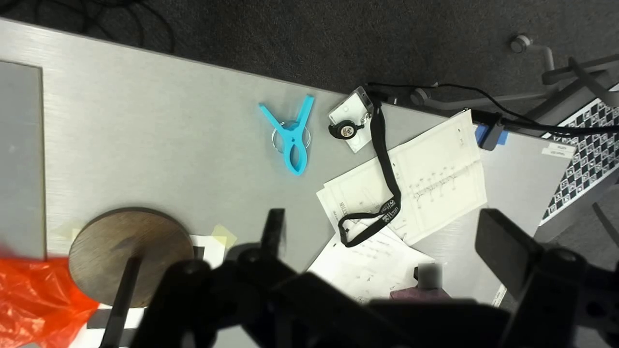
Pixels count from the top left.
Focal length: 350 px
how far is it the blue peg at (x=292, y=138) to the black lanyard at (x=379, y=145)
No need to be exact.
The distance from the blue peg at (x=292, y=138) to the black lanyard at (x=379, y=145) is 14 cm.
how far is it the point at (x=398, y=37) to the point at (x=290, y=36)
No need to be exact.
The distance from the point at (x=398, y=37) to the point at (x=290, y=36) is 39 cm.
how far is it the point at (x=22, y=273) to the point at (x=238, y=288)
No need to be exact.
The distance from the point at (x=22, y=273) to the point at (x=238, y=288) is 55 cm.
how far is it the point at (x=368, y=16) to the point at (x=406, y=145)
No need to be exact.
The distance from the point at (x=368, y=16) to the point at (x=406, y=145) is 79 cm.
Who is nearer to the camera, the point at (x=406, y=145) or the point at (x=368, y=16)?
The nearer to the camera, of the point at (x=406, y=145) and the point at (x=368, y=16), is the point at (x=406, y=145).
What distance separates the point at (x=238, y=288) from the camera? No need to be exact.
Measured from the camera, the point at (x=238, y=288) is 11 cm away.
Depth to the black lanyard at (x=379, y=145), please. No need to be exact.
The distance between the lens and the black lanyard at (x=379, y=145) is 56 cm.
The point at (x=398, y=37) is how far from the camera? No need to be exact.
The point at (x=398, y=37) appears at a camera distance of 126 cm.
